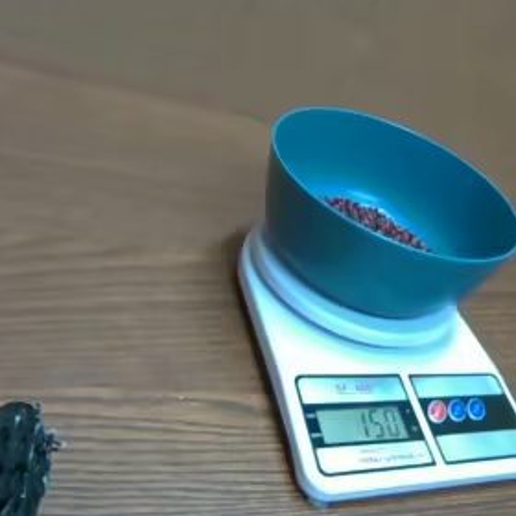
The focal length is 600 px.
Can you confirm whether the bowl at pixel (384, 238) is narrower than 0.06 m? Return a boolean.
=> False
Is the bowl at pixel (384, 238) located up or down from the scale at pixel (384, 428), as seen in the picture?
=> Up
